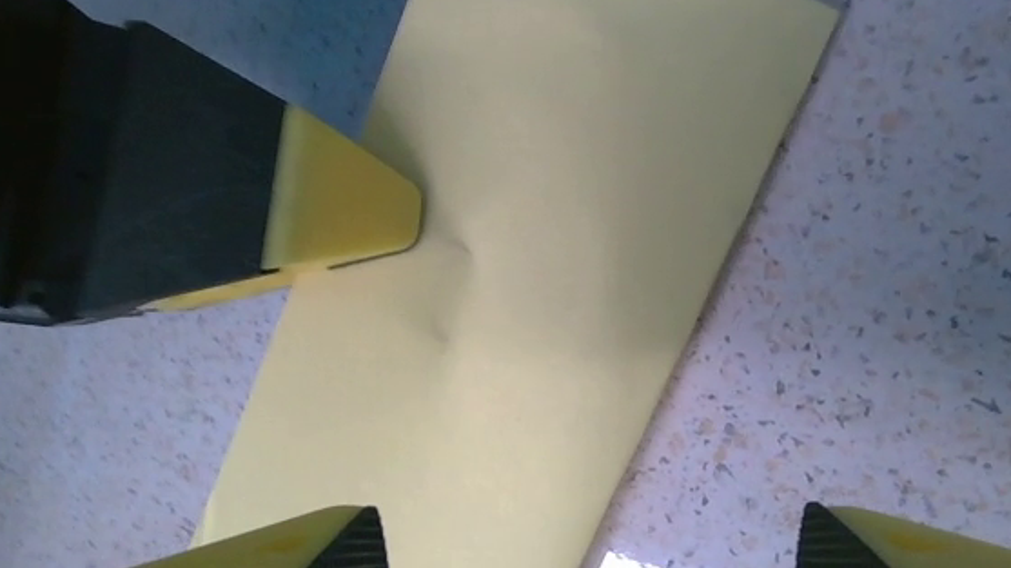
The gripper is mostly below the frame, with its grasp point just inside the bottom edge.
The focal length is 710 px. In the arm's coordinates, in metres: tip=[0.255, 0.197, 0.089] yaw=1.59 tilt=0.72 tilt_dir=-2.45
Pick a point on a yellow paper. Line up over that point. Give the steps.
Yellow paper: pixel (592, 80)
Spot straight below the gripper: (762, 449)
Gap right in the picture ~ -0.031 m
Gap up in the picture ~ 0.087 m
Picture right, in the arm's axes = (cos(yaw), sin(yaw)) = (cos(1.59), sin(1.59)) = (-0.019, 1.000)
Picture up, in the arm's axes = (-sin(yaw), cos(yaw)) = (-1.000, -0.019)
Move = gap right * picture right + gap up * picture up = -0.031 * (-0.019, 1.000) + 0.087 * (-1.000, -0.019) = (-0.086, -0.033) m
Target = tip + move = (0.255, 0.197) + (-0.086, -0.033) = (0.169, 0.164) m
Length of the move = sqrt((-0.086)**2 + (-0.033)**2) = 0.092 m
Lined up to begin with (within 0.02 m)? 0.092 >= 0.02, so no
